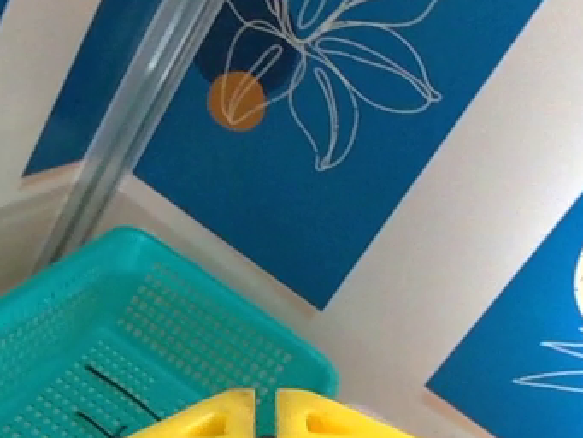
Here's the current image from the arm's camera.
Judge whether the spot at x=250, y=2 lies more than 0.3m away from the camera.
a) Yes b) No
a
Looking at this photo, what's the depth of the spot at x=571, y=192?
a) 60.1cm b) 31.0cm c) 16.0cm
a
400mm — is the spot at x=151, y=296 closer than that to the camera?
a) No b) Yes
a
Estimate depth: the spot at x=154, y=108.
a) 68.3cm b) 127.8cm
a
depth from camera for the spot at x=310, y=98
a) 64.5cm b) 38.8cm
a
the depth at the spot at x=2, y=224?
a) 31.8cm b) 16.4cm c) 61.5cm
c
